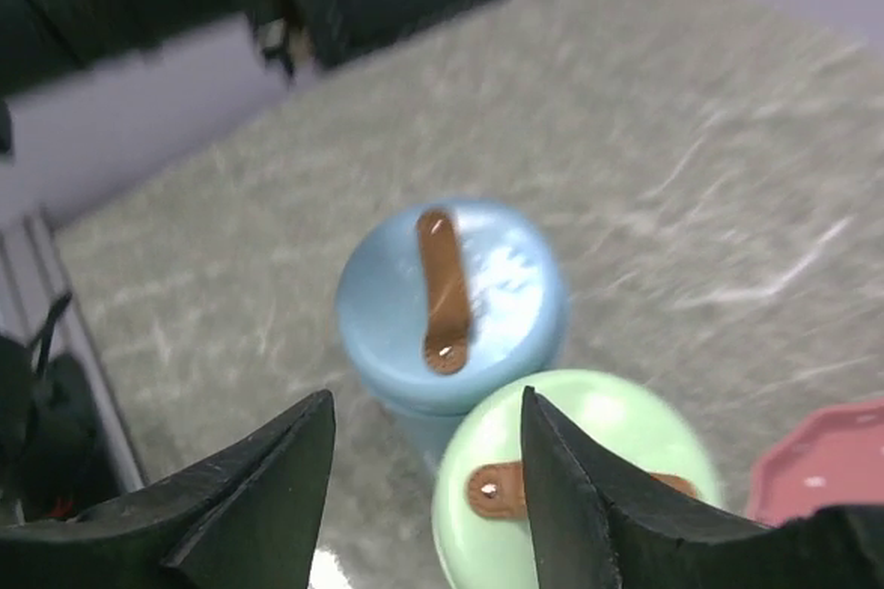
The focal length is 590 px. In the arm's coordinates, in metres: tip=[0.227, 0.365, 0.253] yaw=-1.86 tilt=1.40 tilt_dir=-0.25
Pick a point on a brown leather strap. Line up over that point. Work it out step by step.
Brown leather strap: at (449, 305)
Spot straight below the gripper: (470, 487)
Gap right in the picture ≈ -0.006 m
Gap up in the picture ≈ 0.073 m
Picture right, in the arm's axes = (cos(yaw), sin(yaw)) = (cos(-1.86), sin(-1.86)) = (-0.285, -0.958)
Picture up, in the arm's axes = (-sin(yaw), cos(yaw)) = (0.958, -0.285)
Move = gap right × picture right + gap up × picture up = -0.006 × (-0.285, -0.958) + 0.073 × (0.958, -0.285) = (0.072, -0.015) m
New position = tip + move = (0.227, 0.365) + (0.072, -0.015) = (0.299, 0.350) m
Length of the move = √(0.072² + (-0.015)²) = 0.074 m
Lined up to begin with (within 0.02 m)? 0.074 ≥ 0.02, so no
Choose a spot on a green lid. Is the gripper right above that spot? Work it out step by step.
Green lid: at (485, 555)
Spot straight below the gripper: (470, 487)
Gap right in the picture ≈ 0.005 m
Gap up in the picture ≈ -0.023 m
Picture right, in the arm's axes = (cos(yaw), sin(yaw)) = (cos(-1.86), sin(-1.86)) = (-0.285, -0.958)
Picture up, in the arm's axes = (-sin(yaw), cos(yaw)) = (0.958, -0.285)
Move = gap right × picture right + gap up × picture up = 0.005 × (-0.285, -0.958) + (-0.023) × (0.958, -0.285) = (-0.023, 0.002) m
New position = tip + move = (0.227, 0.365) + (-0.023, 0.002) = (0.204, 0.367) m
Length of the move = √((-0.023)² + 0.002²) = 0.023 m
Lined up (within 0.02 m)? 0.023 ≥ 0.02, so no
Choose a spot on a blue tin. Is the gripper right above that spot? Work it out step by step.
Blue tin: at (515, 283)
Spot straight below the gripper: (470, 487)
Gap right in the picture ≈ 0.021 m
Gap up in the picture ≈ 0.090 m
Picture right, in the arm's axes = (cos(yaw), sin(yaw)) = (cos(-1.86), sin(-1.86)) = (-0.285, -0.958)
Picture up, in the arm's axes = (-sin(yaw), cos(yaw)) = (0.958, -0.285)
Move = gap right × picture right + gap up × picture up = 0.021 × (-0.285, -0.958) + 0.090 × (0.958, -0.285) = (0.080, -0.046) m
New position = tip + move = (0.227, 0.365) + (0.080, -0.046) = (0.307, 0.319) m
Length of the move = √(0.080² + (-0.046)²) = 0.092 m
Lined up (within 0.02 m)? 0.092 ≥ 0.02, so no
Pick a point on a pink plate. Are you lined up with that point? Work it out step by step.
Pink plate: at (850, 455)
Spot straight below the gripper: (470, 487)
Gap right in the picture ≈ 0.205 m
Gap up in the picture ≈ 0.054 m
Picture right, in the arm's axes = (cos(yaw), sin(yaw)) = (cos(-1.86), sin(-1.86)) = (-0.285, -0.958)
Picture up, in the arm's axes = (-sin(yaw), cos(yaw)) = (0.958, -0.285)
Move = gap right × picture right + gap up × picture up = 0.205 × (-0.285, -0.958) + 0.054 × (0.958, -0.285) = (-0.007, -0.212) m
New position = tip + move = (0.227, 0.365) + (-0.007, -0.212) = (0.220, 0.153) m
Length of the move = √((-0.007)² + (-0.212)²) = 0.212 m
Lined up (within 0.02 m)? 0.212 ≥ 0.02, so no
